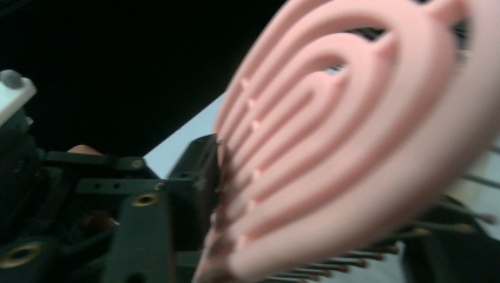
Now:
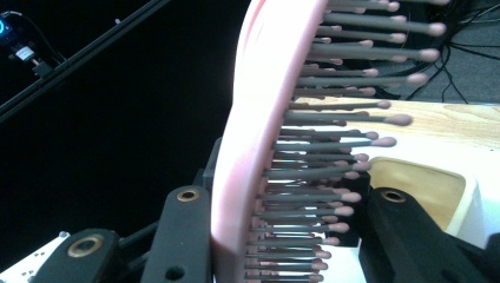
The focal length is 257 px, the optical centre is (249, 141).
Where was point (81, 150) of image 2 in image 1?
[53, 88]
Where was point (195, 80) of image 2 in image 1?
[183, 29]
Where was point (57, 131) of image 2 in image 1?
[24, 63]
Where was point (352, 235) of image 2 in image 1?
on the gripper
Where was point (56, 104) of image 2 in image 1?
[23, 30]
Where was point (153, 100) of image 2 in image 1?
[137, 45]
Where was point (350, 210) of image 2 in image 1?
moved
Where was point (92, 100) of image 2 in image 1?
[67, 34]
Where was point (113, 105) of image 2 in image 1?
[91, 43]
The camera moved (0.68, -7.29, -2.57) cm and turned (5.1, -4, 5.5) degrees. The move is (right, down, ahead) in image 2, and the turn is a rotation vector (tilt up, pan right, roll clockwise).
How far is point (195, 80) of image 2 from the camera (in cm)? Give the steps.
Match in image 1: (183, 29)
Lens distortion: small
Corrected for the turn = (183, 29) rotated by (-5.1, 4, -5.5) degrees = (195, 62)
Shift in y = 62 - 80 = -18 px
Pixels from centre = 62 - 141 = -79 px
Depth = (focal length * move down - pixels from centre * move ahead) / shift = (257 * (-7.29) - (-79) * (-2.57)) / (-18) = (-1873.53 - 203.03) / (-18) = -2076.56 / (-18) = 115.4 cm
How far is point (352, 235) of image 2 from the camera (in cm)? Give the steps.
Match in image 1: it moves with the camera, so can't triangulate
Depth by eye ≈ 7.7 cm
